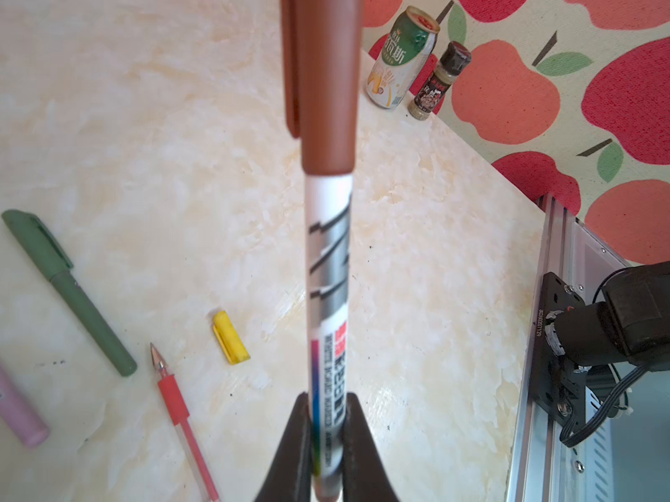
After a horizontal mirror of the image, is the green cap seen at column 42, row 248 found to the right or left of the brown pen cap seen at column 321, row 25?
Right

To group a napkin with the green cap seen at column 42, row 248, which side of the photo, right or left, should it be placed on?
Left

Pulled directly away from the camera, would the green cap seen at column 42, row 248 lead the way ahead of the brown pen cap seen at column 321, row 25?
Yes

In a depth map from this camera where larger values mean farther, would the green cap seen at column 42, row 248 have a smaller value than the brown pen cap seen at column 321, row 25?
No

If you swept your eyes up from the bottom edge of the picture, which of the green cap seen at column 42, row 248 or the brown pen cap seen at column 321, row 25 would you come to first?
The green cap

